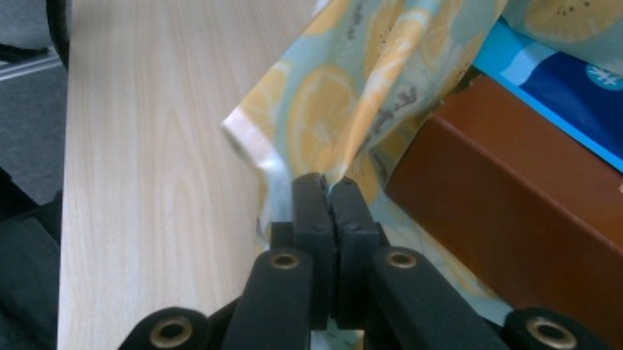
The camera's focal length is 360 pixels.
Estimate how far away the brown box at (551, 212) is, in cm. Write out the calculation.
Physical size: about 6.6 cm
Edges: (494, 290), (594, 155)
Size in pixels = sqrt((594 - 494)^2 + (290 - 155)^2) = 168 px
Distance from the camera = focal length * physical size / size in pixels = 360 * 6.6 / 168 = 14.1 cm
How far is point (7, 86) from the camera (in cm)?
105.8
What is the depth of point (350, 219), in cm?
8.2
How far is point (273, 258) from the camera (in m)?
0.071
